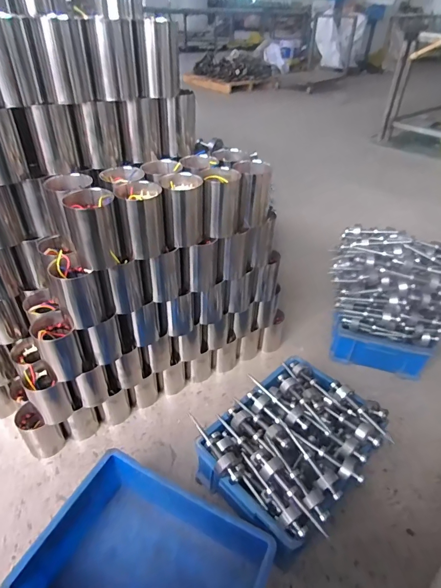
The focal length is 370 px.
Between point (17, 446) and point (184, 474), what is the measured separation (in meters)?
0.466

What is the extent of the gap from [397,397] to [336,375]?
0.204 metres

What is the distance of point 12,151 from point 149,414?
0.754 m

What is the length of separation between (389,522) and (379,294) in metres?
0.582

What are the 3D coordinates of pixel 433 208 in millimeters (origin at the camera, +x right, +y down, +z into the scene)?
(1270, -511, 2182)

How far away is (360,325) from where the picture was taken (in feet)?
3.800

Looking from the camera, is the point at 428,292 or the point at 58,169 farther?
the point at 428,292

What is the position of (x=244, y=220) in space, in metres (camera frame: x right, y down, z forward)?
(0.059, -0.179, 0.885)

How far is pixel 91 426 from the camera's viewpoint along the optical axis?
0.997m

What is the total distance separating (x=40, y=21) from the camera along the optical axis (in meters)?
0.622

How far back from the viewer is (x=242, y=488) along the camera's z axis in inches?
30.16

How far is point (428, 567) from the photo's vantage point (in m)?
0.805

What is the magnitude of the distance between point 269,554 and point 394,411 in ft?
2.339

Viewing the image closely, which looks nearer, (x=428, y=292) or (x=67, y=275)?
(x=67, y=275)

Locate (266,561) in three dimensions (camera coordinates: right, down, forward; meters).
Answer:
(0.084, 0.489, 0.669)

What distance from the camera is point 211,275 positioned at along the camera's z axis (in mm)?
914

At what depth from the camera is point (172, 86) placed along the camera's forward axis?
78.2 cm

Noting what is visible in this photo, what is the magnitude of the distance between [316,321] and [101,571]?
0.941 metres

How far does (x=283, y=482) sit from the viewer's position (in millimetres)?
724

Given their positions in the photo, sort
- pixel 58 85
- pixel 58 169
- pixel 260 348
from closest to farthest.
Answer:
pixel 58 85, pixel 58 169, pixel 260 348

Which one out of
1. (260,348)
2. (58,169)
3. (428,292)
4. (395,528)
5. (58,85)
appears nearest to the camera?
(58,85)

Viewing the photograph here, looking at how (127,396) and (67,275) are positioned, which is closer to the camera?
(67,275)

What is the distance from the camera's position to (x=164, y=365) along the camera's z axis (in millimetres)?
1050
